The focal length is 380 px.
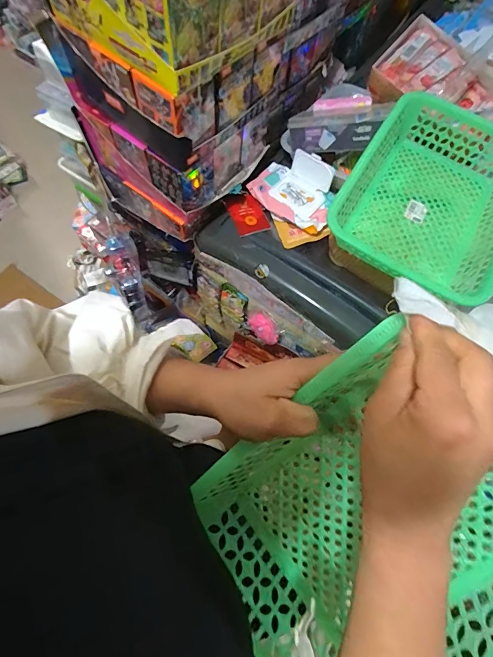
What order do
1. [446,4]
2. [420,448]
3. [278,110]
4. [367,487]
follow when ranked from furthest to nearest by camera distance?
[446,4]
[278,110]
[367,487]
[420,448]

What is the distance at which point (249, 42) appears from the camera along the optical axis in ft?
1.411

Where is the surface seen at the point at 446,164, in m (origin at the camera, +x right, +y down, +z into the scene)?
(0.330, -0.272, 0.591)

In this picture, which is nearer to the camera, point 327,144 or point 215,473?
point 215,473

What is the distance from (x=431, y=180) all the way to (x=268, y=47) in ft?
1.068

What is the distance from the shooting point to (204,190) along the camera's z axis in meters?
0.598

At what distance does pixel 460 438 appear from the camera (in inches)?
7.57

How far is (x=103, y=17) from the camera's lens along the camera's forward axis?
0.376m

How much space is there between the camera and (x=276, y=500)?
0.400 metres

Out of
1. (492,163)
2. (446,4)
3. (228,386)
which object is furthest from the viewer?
(446,4)

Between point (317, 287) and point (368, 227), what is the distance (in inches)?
5.46

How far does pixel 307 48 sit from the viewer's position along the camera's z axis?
0.604 meters

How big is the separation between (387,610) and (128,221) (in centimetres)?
69.0

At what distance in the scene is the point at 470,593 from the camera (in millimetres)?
323

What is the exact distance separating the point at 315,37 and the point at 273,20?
22.2 cm

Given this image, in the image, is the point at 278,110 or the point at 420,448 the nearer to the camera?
the point at 420,448

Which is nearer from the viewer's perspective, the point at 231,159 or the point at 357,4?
the point at 231,159

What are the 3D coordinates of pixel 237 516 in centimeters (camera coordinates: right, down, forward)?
(-0.9, 18.9, 40.8)

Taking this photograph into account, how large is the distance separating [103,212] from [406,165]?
2.344 ft

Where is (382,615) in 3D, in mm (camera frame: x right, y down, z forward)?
(74, 154, 222)

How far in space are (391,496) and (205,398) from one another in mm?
149

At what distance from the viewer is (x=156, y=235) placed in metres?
0.758

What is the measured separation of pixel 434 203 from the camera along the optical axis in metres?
0.574
